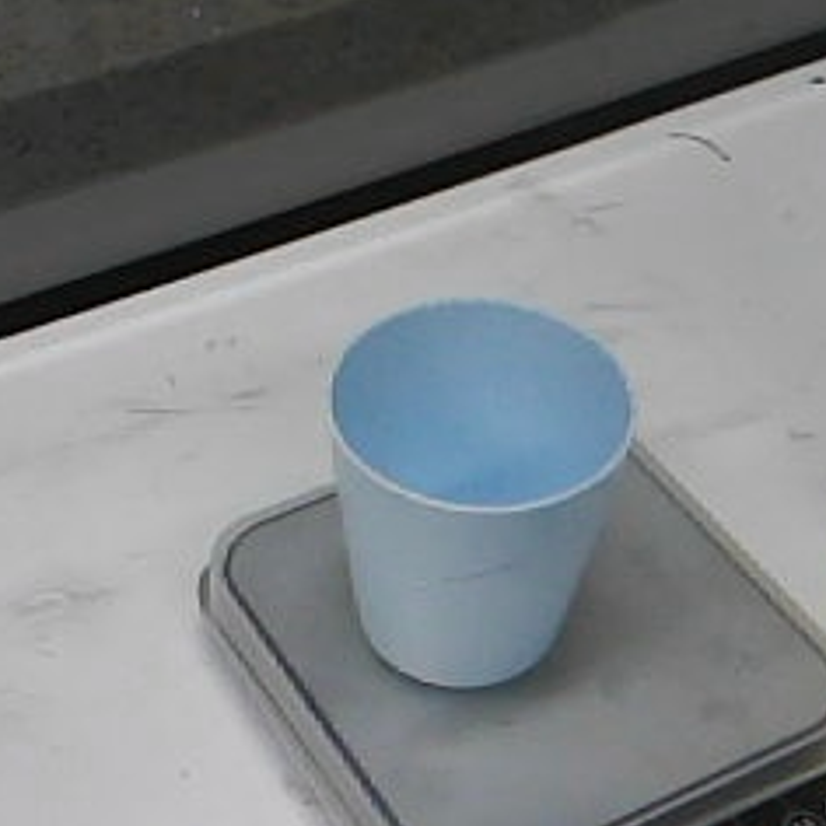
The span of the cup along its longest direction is 99 millimeters.
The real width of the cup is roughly 63 millimeters.
